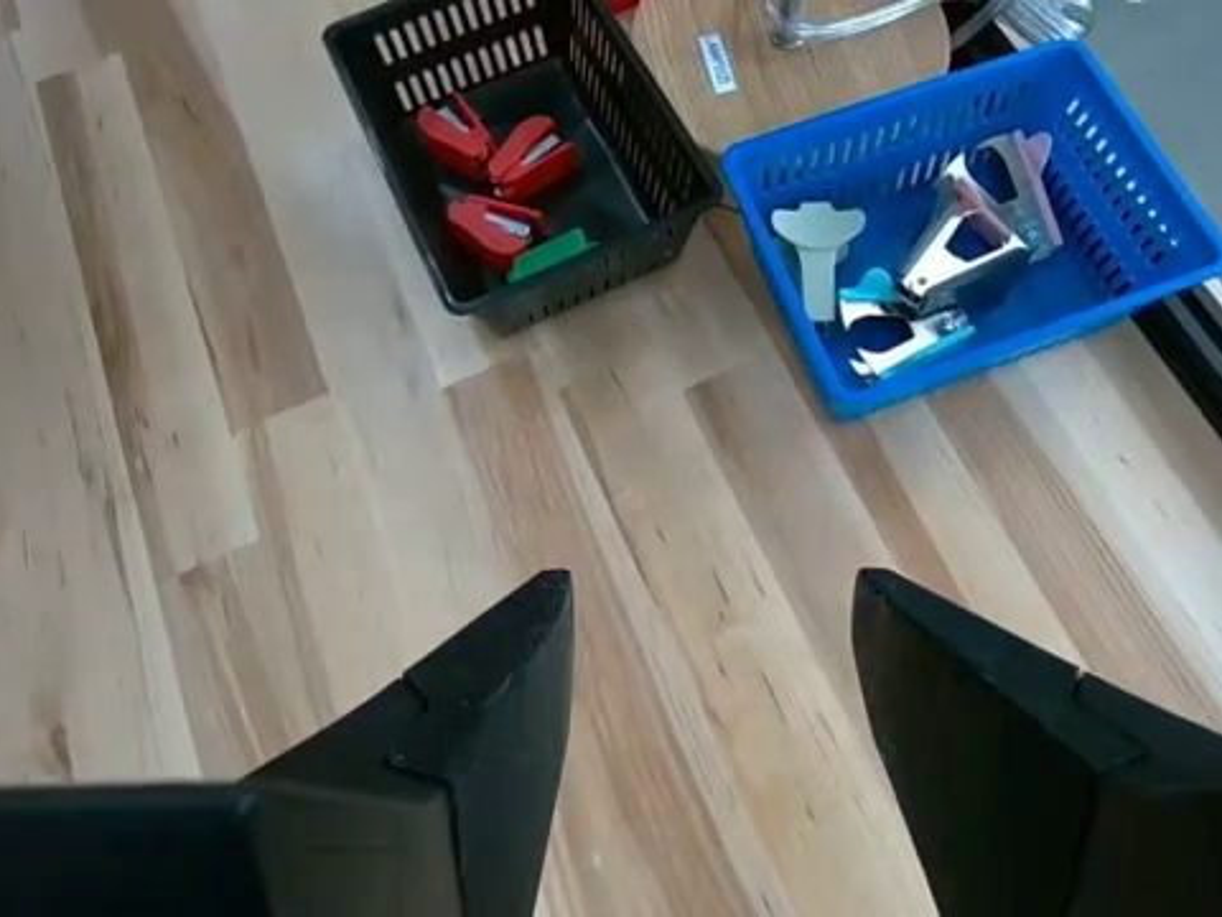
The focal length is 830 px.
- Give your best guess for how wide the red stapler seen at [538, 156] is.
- Something like 1.5 in.
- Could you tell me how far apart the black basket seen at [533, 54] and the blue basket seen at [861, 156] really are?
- roughly 6.4 in
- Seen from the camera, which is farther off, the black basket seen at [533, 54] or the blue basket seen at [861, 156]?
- That's the black basket.
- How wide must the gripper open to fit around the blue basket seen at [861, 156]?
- Best guess: 6.1 in.
